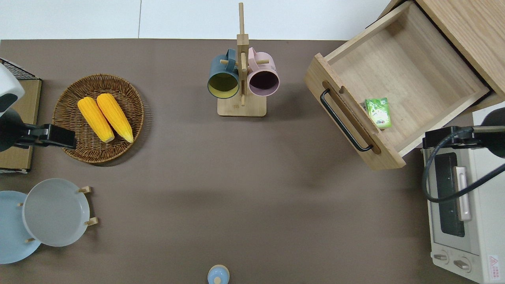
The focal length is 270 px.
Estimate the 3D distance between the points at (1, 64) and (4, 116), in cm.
7.2
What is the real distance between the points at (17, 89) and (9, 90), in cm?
0.8
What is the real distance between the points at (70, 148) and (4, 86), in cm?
18.9
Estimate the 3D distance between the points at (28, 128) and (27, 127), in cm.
0.3
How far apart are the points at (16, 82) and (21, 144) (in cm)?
13.1
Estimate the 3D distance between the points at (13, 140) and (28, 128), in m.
0.03
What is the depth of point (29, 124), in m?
0.45
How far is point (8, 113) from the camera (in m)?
0.40
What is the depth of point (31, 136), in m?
0.43
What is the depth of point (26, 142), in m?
0.44
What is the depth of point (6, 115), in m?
0.39
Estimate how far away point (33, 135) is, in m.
0.43
